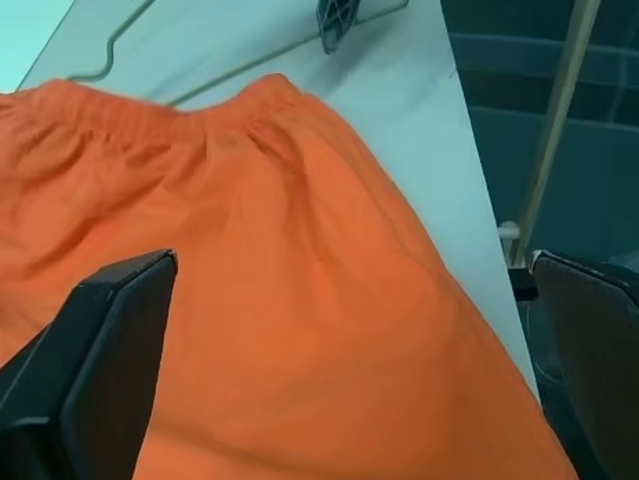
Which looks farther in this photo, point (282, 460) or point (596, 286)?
point (282, 460)

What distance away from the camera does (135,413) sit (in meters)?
0.079

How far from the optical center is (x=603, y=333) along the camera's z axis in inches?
3.25

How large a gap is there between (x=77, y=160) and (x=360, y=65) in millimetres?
233

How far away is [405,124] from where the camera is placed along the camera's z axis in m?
0.394

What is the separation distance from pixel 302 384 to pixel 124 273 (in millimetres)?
193

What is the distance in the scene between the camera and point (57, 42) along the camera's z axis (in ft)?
1.780

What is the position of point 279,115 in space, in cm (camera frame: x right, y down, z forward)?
(-2.9, -8.8, 38.4)

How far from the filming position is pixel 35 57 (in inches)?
20.76

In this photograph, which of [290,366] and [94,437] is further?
[290,366]

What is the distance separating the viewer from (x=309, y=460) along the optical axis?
0.776 ft

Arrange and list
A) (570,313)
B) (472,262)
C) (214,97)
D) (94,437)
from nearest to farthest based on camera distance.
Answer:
(94,437)
(570,313)
(472,262)
(214,97)

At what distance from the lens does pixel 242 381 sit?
271 millimetres

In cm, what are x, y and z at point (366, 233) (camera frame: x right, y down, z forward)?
(2.6, -0.3, 30.8)

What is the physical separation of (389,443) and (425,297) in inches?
2.90

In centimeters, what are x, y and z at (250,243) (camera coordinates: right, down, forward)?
(-4.1, 0.2, 32.3)

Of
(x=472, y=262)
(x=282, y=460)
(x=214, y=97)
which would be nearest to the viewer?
(x=282, y=460)

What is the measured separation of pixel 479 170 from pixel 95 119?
27.7cm

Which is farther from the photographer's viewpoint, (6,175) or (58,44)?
(58,44)

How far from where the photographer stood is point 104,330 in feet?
0.229

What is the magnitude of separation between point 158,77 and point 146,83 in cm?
1.1

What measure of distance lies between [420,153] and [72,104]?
0.257 m

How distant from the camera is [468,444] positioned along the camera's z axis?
0.231 meters
